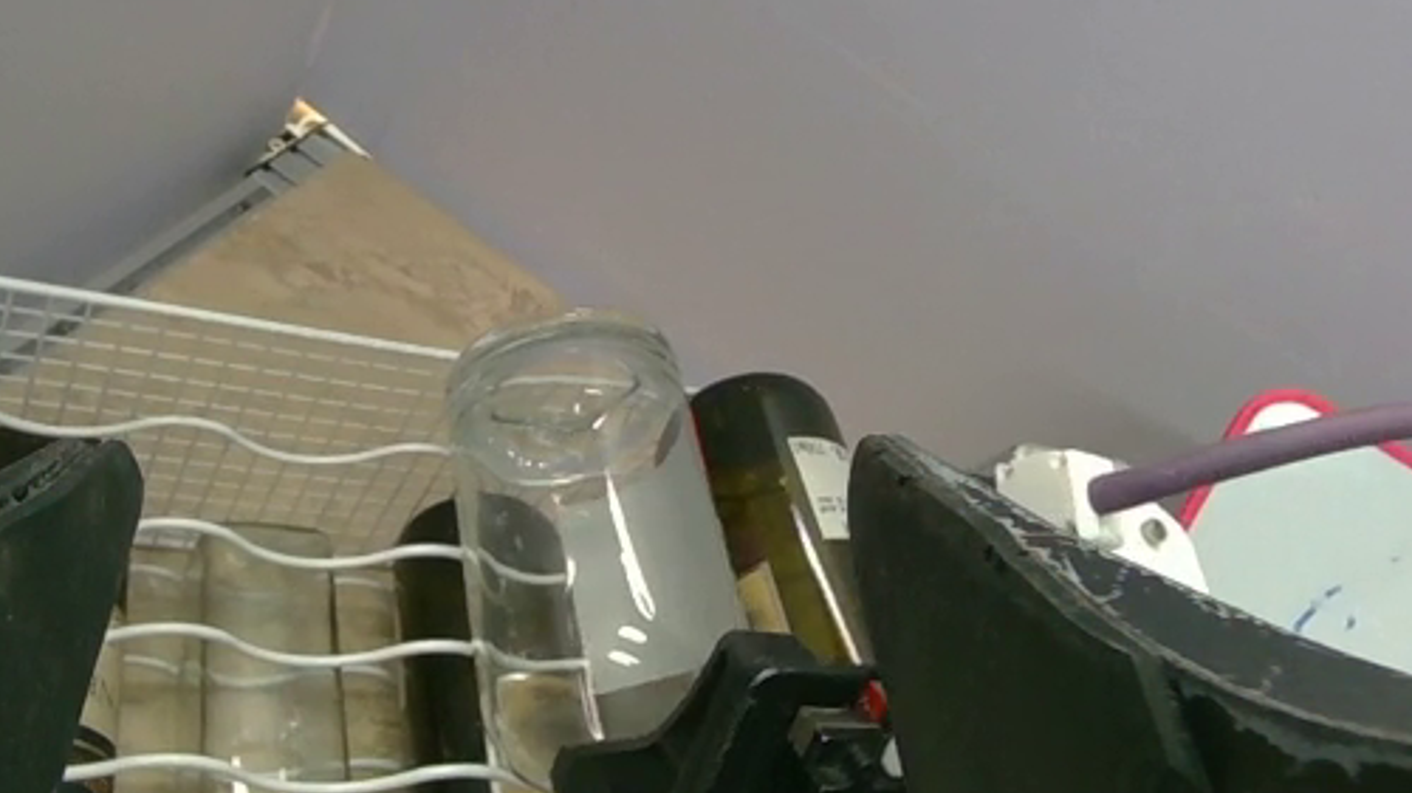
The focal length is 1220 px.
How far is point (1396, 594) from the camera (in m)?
0.523
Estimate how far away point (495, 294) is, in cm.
74.5
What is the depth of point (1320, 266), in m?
0.578
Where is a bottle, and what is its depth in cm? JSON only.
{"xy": [602, 594], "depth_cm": 40.5}
